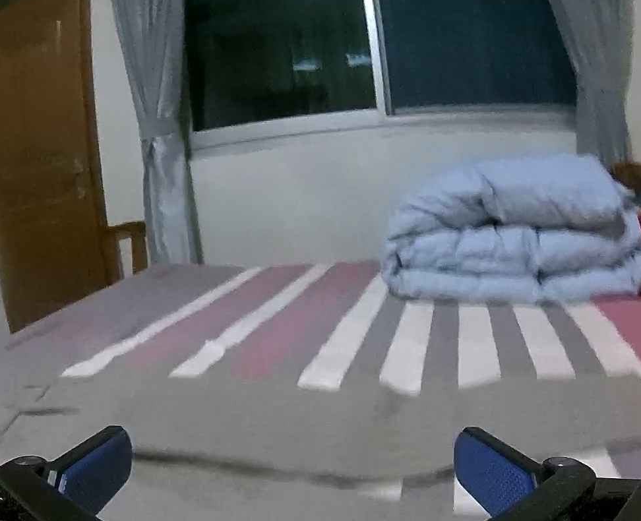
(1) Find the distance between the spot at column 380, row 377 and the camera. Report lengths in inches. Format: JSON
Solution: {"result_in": 23.9}
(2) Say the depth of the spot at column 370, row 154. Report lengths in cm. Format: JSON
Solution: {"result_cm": 181.0}
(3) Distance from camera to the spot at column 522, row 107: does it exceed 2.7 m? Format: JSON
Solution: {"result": false}
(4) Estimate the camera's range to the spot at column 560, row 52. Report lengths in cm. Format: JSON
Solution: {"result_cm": 162.0}
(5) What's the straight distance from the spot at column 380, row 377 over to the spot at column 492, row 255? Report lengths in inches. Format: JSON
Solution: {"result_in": 15.7}
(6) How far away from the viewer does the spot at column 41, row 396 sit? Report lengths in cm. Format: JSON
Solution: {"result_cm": 60.8}
